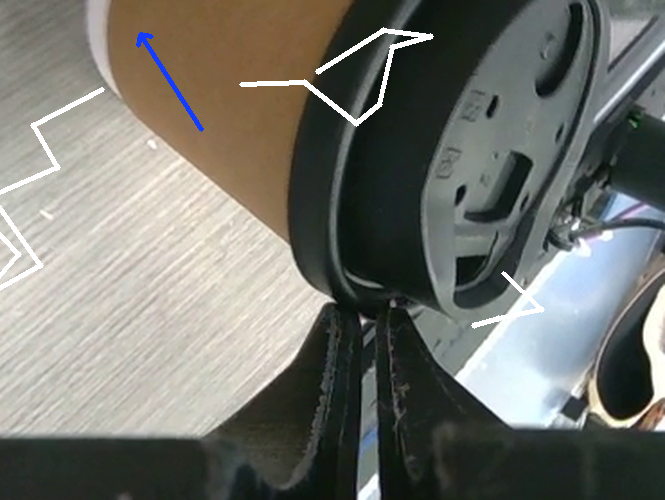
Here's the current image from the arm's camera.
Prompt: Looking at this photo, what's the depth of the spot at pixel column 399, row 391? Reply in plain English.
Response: Estimated at 3.7 inches.

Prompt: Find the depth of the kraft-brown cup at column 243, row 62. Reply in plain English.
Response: Its depth is about 5.0 inches.

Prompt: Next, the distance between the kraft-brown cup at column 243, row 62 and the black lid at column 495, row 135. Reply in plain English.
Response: Roughly 1.9 inches.

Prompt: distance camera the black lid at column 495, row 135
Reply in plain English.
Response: That's 5.0 inches.

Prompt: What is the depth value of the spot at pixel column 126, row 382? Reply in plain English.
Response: 9.6 inches.

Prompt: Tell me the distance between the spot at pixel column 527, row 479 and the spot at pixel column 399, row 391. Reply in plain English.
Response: I get 2.4 inches.

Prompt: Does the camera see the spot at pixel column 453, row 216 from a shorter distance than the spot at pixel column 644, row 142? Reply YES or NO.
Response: YES

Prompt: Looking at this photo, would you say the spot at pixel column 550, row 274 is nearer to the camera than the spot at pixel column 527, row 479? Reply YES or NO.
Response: NO

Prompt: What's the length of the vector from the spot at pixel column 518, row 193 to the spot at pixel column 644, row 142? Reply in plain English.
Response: I get 16.0 inches.

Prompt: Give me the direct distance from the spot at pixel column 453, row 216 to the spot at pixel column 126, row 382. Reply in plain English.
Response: About 6.2 inches apart.

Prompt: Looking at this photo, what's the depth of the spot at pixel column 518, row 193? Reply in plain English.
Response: 5.7 inches, roughly.

